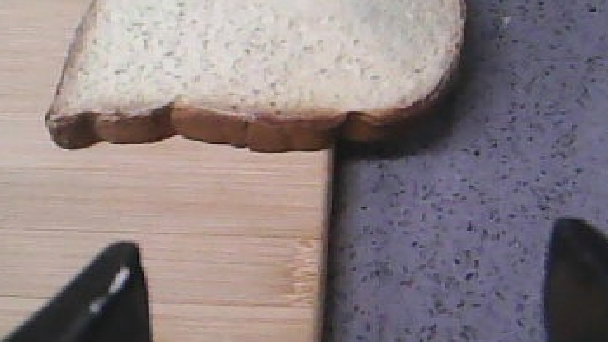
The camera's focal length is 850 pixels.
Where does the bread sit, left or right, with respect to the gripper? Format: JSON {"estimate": "left"}
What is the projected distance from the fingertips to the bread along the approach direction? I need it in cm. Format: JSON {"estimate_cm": 19.2}
